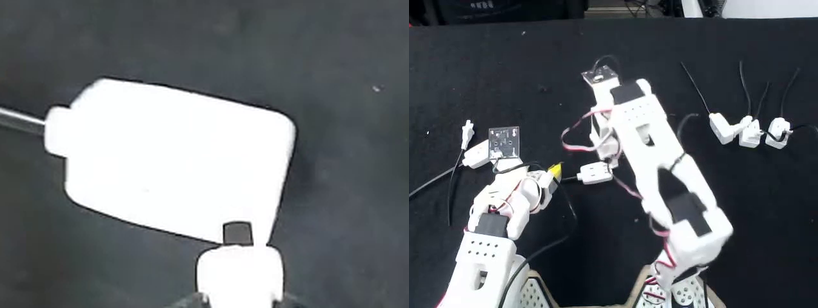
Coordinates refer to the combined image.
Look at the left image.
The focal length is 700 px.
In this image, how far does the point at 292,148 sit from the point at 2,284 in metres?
0.093

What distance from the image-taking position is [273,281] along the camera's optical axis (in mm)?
134

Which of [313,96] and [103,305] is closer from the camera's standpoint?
[313,96]

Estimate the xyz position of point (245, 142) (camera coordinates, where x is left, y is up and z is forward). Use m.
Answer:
(-0.009, 0.003, 0.157)

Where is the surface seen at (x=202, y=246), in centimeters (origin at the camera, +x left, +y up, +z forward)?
(0.1, -2.5, 19.1)

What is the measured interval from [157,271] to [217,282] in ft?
0.216

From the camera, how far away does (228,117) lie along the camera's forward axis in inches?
6.35

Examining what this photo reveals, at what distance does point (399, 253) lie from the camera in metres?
0.182

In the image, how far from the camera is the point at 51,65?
0.583ft

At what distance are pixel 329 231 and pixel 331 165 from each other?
0.063 ft

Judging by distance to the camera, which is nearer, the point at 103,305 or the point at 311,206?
the point at 311,206

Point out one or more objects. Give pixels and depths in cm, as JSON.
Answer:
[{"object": "white outlet socket", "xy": [175, 159], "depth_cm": 15.8}, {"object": "white two-prong plug", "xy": [238, 281], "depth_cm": 13.1}]

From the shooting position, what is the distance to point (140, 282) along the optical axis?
198 millimetres

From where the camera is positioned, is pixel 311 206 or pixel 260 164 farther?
pixel 311 206

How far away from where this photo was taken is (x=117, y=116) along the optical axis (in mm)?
164

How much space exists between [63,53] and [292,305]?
87 mm

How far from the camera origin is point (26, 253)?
0.655 ft

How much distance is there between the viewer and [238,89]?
0.173 metres
